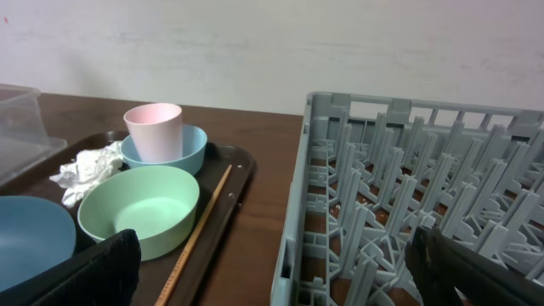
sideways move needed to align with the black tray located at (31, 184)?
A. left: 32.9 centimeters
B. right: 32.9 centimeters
A.
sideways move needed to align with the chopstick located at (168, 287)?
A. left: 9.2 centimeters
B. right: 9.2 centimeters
A.
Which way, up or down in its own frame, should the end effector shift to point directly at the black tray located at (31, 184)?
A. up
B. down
B.
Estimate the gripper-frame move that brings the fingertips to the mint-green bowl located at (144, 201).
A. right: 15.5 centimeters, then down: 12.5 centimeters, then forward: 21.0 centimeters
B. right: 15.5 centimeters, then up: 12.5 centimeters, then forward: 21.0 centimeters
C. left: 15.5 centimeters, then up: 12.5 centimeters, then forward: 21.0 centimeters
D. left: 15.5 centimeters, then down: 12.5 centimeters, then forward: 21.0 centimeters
D.
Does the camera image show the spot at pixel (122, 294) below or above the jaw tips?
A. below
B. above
A.
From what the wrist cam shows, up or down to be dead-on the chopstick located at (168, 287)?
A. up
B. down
B.
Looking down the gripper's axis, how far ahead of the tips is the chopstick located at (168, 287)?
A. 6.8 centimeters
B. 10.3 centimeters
B.
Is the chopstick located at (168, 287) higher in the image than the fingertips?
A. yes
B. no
B.
